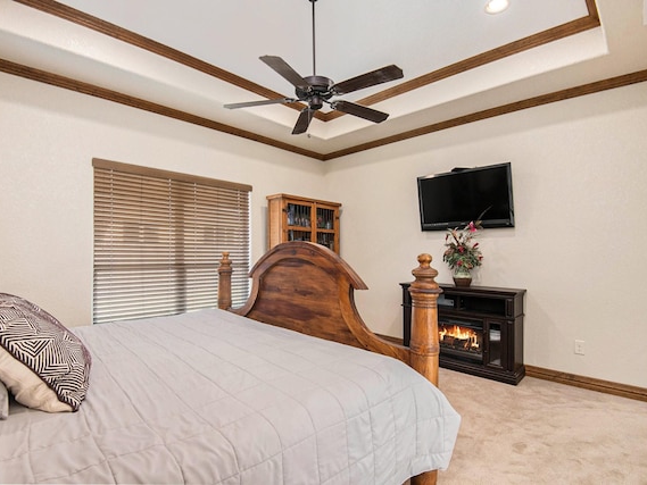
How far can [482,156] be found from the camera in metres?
3.82

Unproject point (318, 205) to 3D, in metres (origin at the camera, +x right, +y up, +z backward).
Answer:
(-0.07, 0.51, -4.73)

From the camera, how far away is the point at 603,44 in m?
2.72

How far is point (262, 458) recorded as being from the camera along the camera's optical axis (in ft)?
3.17

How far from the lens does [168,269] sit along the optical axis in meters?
3.52

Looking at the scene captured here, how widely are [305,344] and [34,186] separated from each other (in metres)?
2.64

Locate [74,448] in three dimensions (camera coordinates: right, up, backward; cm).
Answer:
(-64, -52, -86)

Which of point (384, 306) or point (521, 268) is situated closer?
point (521, 268)

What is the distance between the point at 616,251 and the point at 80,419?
3.85 metres

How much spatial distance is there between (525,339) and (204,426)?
3.46 metres

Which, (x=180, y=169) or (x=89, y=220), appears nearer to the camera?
(x=89, y=220)

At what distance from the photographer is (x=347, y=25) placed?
2.68 m

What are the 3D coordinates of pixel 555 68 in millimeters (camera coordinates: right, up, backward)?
(1903, 1432, -2919)

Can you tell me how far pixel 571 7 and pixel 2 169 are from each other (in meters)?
4.42

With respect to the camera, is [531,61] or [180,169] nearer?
[531,61]

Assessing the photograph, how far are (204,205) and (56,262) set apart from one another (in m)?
1.47

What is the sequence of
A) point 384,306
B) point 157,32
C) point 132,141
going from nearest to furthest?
point 157,32 < point 132,141 < point 384,306

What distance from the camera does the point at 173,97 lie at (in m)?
3.27

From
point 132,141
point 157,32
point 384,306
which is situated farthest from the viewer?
point 384,306

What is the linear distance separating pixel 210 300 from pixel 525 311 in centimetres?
329

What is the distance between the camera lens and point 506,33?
283 cm

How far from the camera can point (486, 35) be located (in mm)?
2856

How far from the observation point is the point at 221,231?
156 inches
